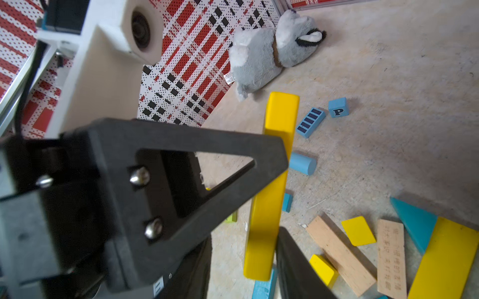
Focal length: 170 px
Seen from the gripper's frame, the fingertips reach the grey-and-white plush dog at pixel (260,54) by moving 45 mm to the right, 94 mm up and 413 mm forward.
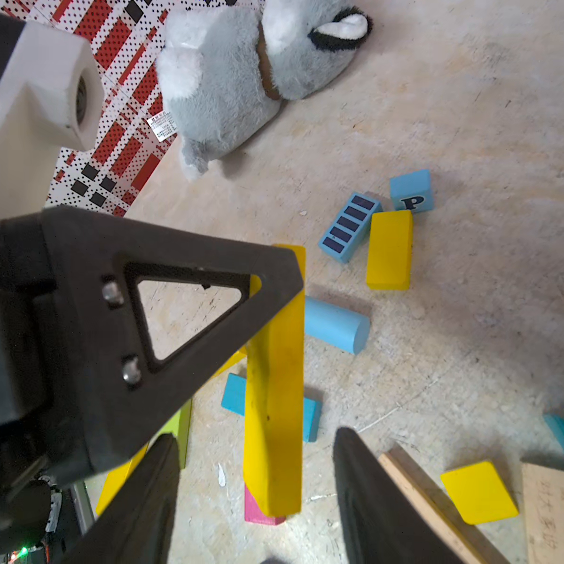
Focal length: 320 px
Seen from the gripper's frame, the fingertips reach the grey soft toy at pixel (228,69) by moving 28 mm to the left, 123 mm up and 337 mm forward.
